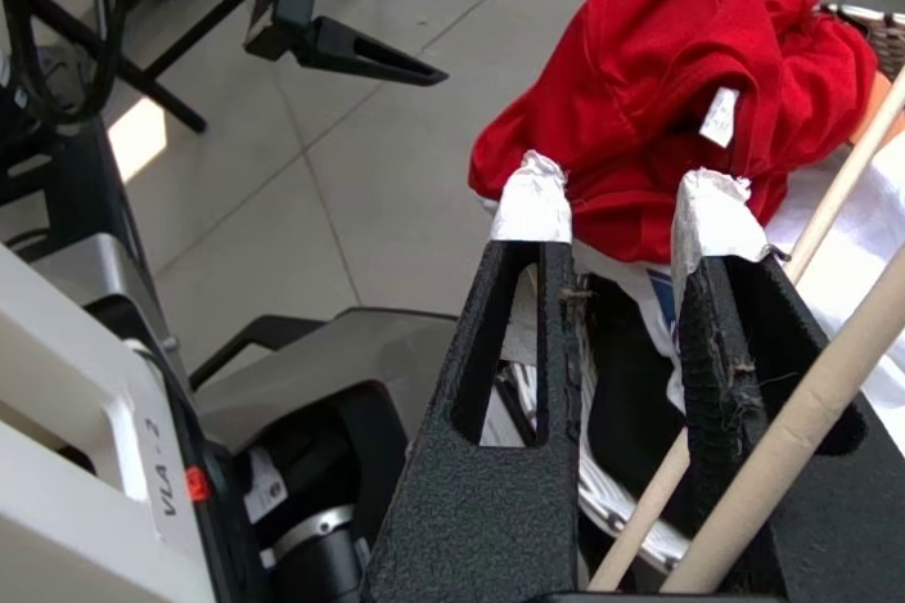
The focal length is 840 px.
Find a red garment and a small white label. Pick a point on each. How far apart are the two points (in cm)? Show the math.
Red garment: at (698, 22), depth: about 45.4 cm
Small white label: at (721, 112), depth: about 42.0 cm
Gap in the image plane: about 5.4 cm
Depth gap = 45.4 - 42.0 = 3.4 cm
Total distance = sqrt(gap in the image plane^2 + depth gap^2) = sqrt(5.4^2 + 3.4^2) = 6.4 cm
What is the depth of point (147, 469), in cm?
50.2
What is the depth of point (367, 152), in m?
1.20
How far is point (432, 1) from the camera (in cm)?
124.4
